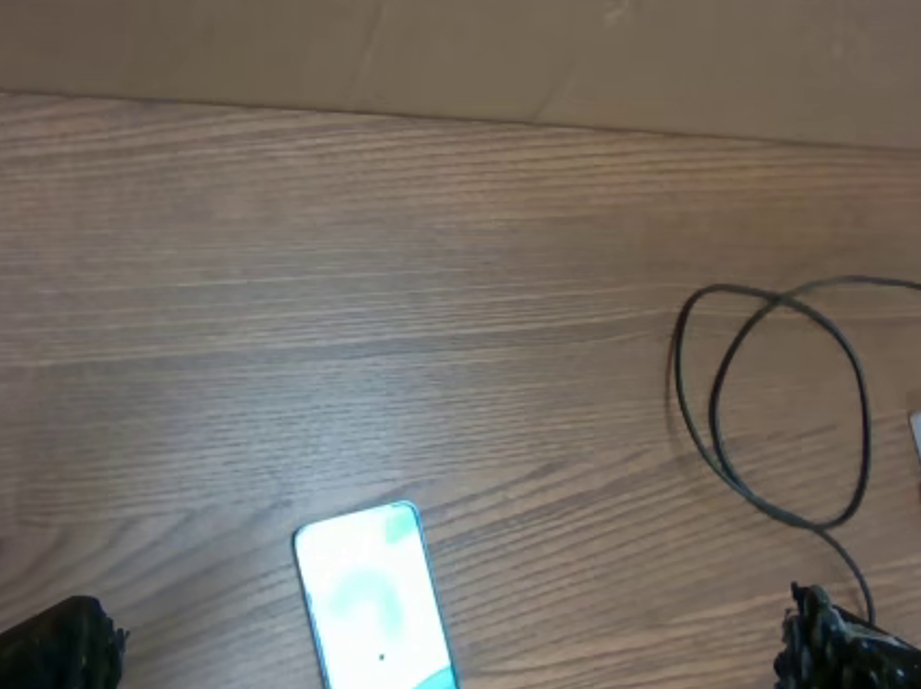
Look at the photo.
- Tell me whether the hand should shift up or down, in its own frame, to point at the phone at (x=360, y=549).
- down
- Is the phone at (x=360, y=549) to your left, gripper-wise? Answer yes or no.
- yes
